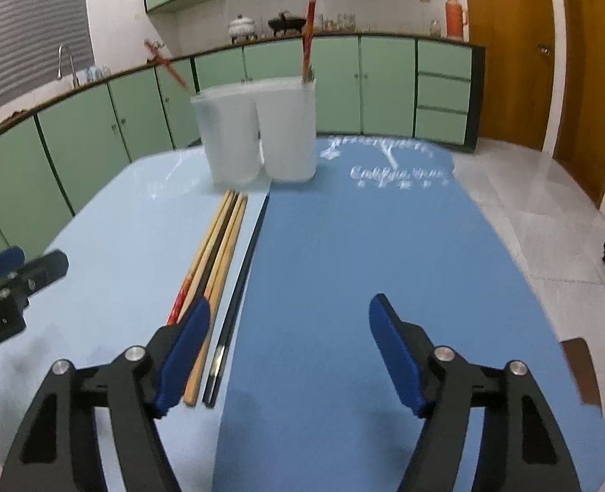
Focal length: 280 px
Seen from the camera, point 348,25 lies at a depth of 137 centimeters.
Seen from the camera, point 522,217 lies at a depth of 105 centimeters.
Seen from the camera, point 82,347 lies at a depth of 16 centimeters.
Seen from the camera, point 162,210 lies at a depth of 31 centimeters.
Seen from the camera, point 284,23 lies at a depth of 153 centimeters.
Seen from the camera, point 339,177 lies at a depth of 34 centimeters.
